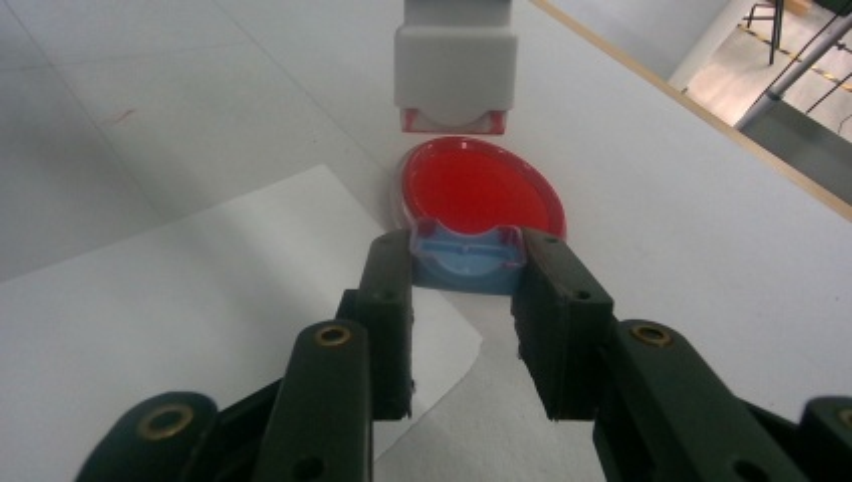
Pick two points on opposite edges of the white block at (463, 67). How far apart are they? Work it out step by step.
Real size: about 2.3 cm
Edge pixels: (394, 67), (515, 67)
Apparent size = 515 - 394 = 121 px
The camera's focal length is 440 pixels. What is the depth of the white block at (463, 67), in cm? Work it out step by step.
Distance from the camera = focal length * real size / apparent size = 440 * 2.3 / 121 = 8.4 cm
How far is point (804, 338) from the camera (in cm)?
22.5
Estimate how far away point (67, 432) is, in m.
0.105
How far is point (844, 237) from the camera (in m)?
0.317
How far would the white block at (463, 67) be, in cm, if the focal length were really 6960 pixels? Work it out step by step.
Distance from the camera = focal length * real size / apparent size = 6960 * 2.3 / 121 = 132.3 cm
